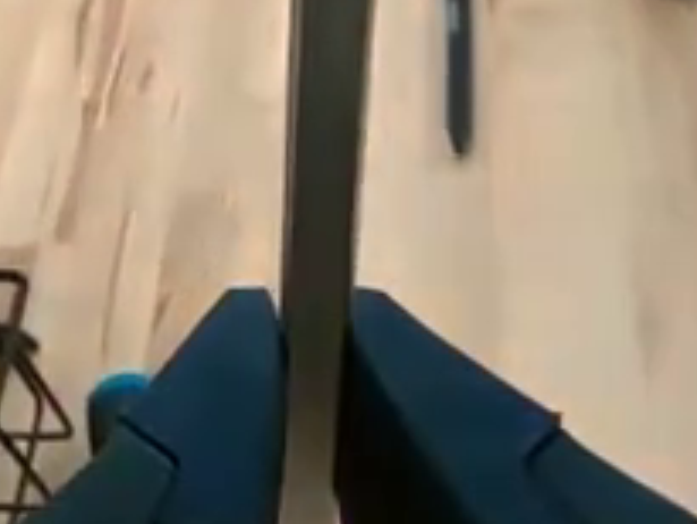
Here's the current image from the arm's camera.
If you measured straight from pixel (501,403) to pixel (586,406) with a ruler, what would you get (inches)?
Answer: Around 11.7 inches.
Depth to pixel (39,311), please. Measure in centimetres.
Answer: Around 43.9 centimetres.
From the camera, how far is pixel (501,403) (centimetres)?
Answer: Around 8.2 centimetres.
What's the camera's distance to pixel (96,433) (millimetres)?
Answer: Around 368 millimetres.
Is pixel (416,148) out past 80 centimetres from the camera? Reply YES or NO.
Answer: NO.
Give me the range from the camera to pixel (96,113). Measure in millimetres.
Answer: Around 495 millimetres.
